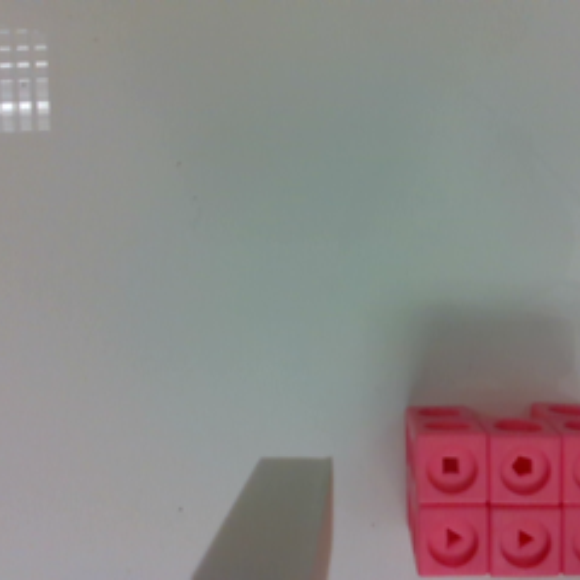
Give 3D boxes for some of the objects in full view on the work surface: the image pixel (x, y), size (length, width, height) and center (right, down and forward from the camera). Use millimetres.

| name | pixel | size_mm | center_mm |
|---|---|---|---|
| pink plastic cube block | [523, 453] | [21, 19, 36] | [65, 47, 215] |
| pink plastic cube block | [445, 445] | [21, 21, 35] | [45, 47, 217] |

